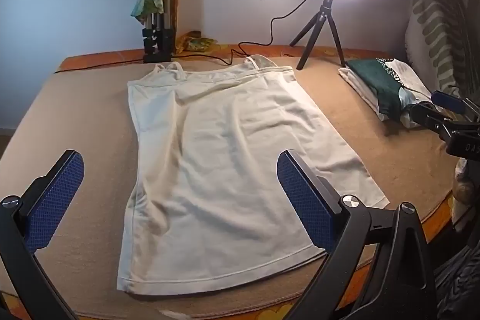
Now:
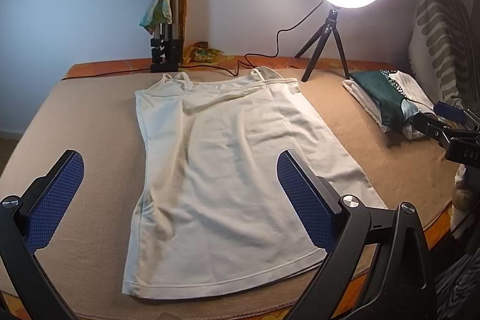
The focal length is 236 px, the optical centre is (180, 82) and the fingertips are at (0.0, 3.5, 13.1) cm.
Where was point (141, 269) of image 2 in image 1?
[135, 264]
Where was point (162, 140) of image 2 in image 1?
[155, 131]
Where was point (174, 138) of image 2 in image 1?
[168, 129]
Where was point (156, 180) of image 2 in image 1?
[149, 173]
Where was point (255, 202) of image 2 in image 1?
[250, 193]
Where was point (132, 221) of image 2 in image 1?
[125, 215]
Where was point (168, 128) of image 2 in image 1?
[160, 119]
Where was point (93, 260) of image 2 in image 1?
[87, 256]
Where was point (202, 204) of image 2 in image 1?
[196, 197]
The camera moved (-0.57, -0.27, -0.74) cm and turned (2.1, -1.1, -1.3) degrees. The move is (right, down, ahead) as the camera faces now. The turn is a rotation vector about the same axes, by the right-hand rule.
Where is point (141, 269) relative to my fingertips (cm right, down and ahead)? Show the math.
In image 1: (135, 264)
Lens distortion: too large to triangulate
Depth ≈ 17.7 cm
Right of the camera ≈ -3.8 cm
Down from the camera ≈ 18.6 cm
Offset = (right, down, depth) − fingertips = (-3.8, 18.6, 17.7) − (0.0, 3.5, 13.1) = (-3.8, 15.1, 4.6) cm
Would the fingertips close on that exact spot? no
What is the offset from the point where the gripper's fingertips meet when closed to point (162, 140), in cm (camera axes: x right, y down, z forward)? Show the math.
In image 1: (155, 131)
Lens distortion: small
Corrected for the turn = (155, 131) rotated by (-2.1, 1.1, 1.3) degrees = (158, 139)
Disparity in x = 158 − 162 = -4 px, too small to triangulate
Depth ≈ 33.7 cm
Right of the camera ≈ -2.6 cm
Down from the camera ≈ 8.5 cm
Offset = (right, down, depth) − fingertips = (-2.6, 8.5, 33.7) − (0.0, 3.5, 13.1) = (-2.6, 5.0, 20.6) cm
Would the fingertips close on that exact spot? no
